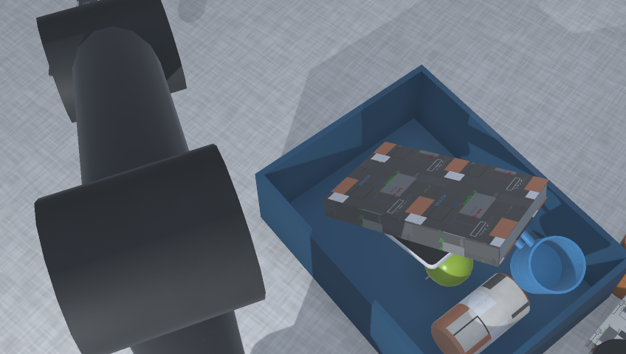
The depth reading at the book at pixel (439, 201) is 41.0 inches.
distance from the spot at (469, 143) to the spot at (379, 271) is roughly 9.0 inches
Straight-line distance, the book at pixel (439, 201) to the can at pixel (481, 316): 6.3 inches.
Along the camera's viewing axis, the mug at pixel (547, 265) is 42.9 inches out.
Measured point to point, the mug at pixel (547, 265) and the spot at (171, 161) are 29.4 inches apart.
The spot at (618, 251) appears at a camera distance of 41.7 inches.
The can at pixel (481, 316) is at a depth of 42.1 inches.
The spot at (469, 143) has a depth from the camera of 47.8 inches.
